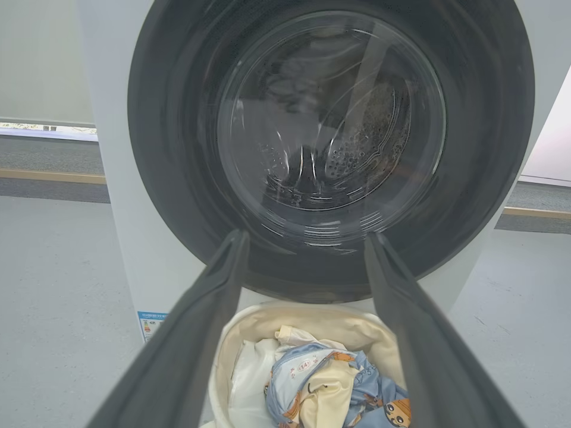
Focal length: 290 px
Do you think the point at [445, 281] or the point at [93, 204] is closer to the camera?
The point at [445, 281], it seems.
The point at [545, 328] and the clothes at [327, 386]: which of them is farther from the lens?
The point at [545, 328] sits farther back.
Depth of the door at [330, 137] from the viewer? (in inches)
About 16.5 inches from the camera.
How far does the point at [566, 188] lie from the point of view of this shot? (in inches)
Roughly 53.9 inches.
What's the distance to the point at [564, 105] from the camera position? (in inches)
About 45.0 inches from the camera.
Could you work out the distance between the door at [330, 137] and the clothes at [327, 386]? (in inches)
It's about 13.5 inches.
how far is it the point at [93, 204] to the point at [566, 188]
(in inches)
I'd say 86.1 inches.
